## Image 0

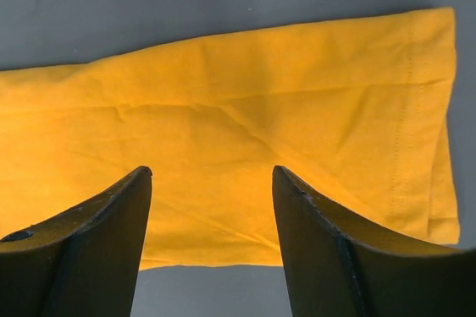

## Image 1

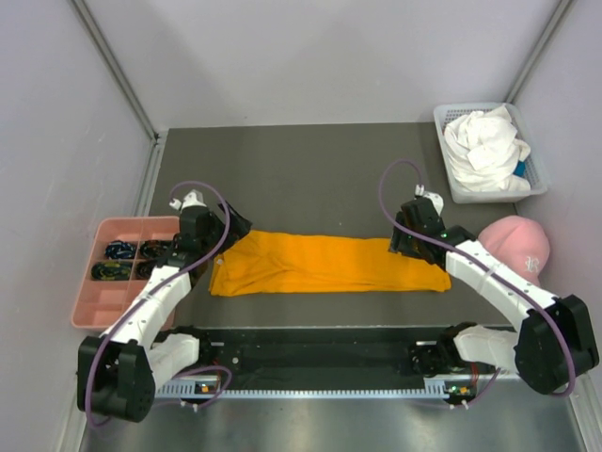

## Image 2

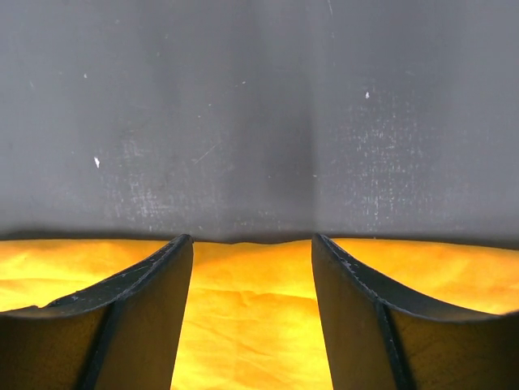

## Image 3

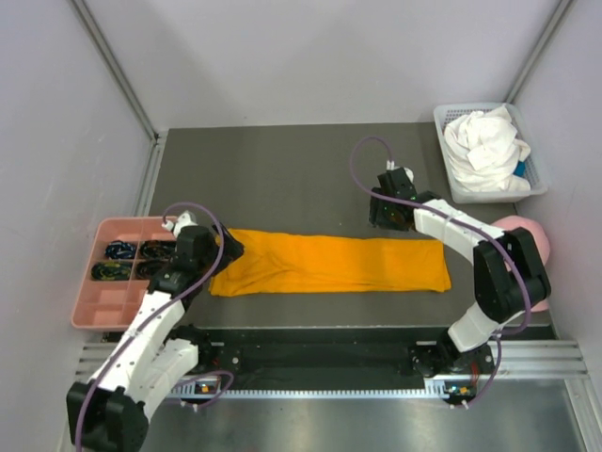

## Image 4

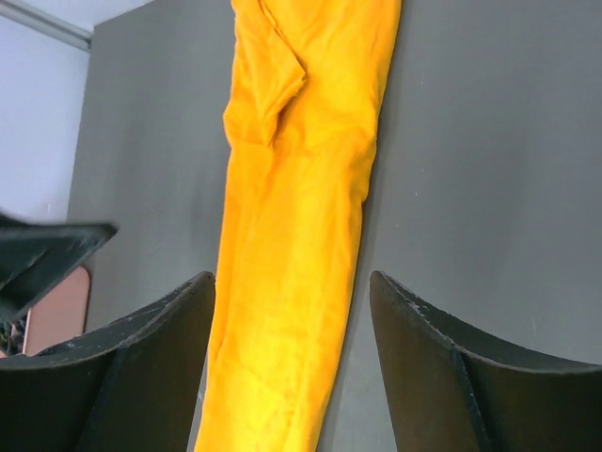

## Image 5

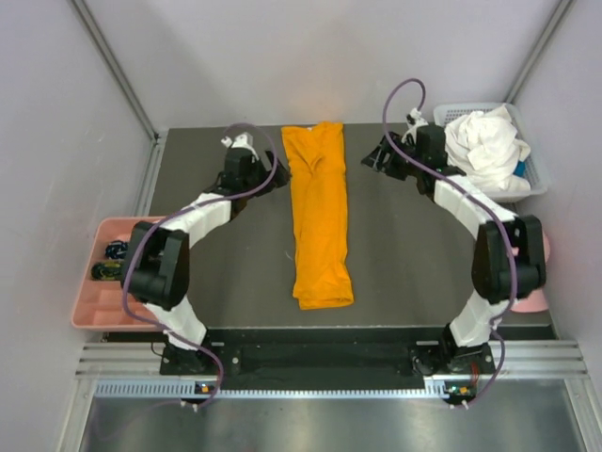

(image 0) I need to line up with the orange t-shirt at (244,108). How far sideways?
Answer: 19 mm right.
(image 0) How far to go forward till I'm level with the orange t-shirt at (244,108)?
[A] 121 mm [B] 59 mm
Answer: B
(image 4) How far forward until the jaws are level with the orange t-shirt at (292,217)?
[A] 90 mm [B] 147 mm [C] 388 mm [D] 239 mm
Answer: B
